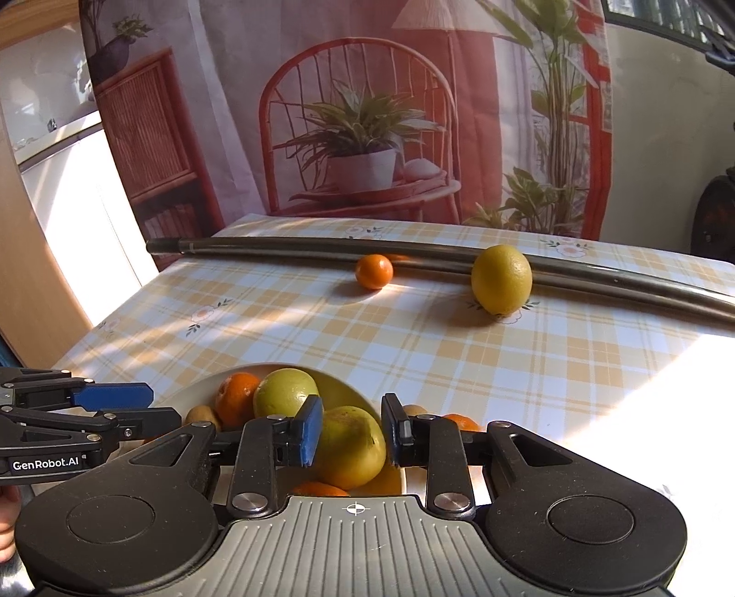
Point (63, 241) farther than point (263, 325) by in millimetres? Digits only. 506
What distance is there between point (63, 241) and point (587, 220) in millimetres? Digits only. 1657
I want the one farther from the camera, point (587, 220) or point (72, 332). point (72, 332)
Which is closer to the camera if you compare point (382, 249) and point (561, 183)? point (382, 249)
